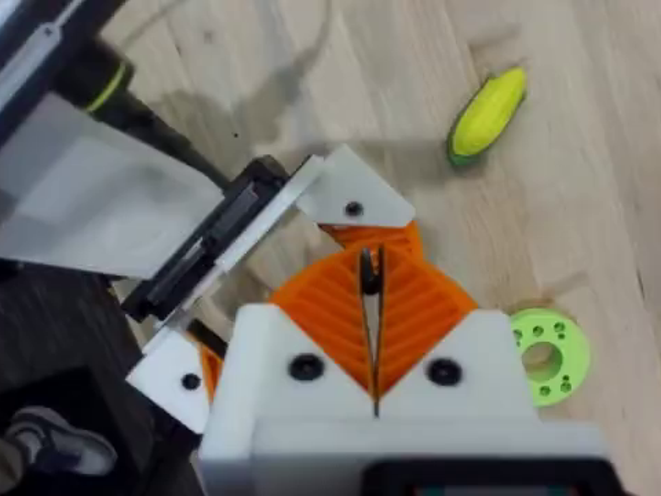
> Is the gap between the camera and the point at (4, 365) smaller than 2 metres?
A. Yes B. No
A
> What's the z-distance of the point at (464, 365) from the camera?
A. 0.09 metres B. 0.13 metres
B
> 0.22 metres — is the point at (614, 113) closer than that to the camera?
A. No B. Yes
A
